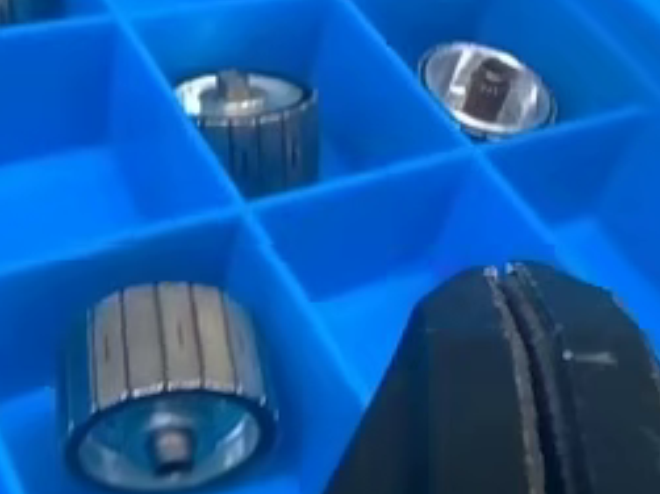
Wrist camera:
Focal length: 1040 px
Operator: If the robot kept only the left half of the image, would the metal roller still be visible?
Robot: yes
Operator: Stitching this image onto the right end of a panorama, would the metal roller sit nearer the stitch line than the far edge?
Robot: yes
